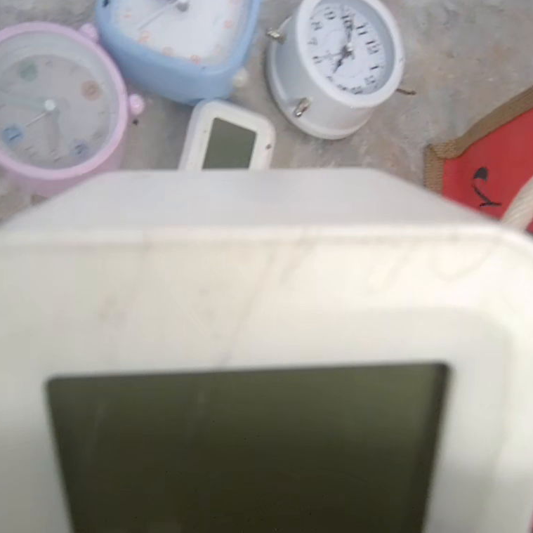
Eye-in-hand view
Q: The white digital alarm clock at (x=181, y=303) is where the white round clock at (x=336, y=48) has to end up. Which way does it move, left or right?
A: left
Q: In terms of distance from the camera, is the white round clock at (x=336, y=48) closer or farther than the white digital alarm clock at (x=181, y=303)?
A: farther
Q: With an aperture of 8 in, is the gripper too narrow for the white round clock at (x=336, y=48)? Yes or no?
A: no
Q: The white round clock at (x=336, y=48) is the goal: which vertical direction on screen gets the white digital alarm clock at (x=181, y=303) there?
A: up
